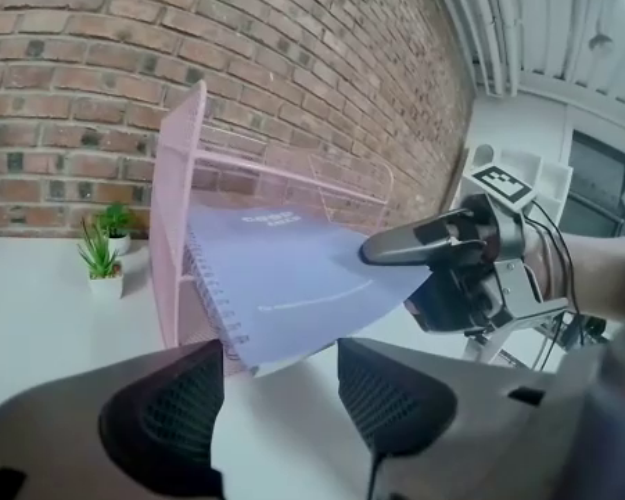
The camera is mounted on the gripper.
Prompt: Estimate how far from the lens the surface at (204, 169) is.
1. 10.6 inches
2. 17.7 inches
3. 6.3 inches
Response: 2

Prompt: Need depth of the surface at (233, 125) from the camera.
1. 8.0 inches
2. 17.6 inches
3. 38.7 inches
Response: 2

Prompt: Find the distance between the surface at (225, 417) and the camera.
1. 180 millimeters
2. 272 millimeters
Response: 1

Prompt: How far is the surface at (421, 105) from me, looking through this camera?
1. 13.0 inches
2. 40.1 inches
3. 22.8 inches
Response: 2

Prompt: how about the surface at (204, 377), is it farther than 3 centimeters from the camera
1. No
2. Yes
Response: 2

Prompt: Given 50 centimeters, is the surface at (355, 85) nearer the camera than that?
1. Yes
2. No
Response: 2

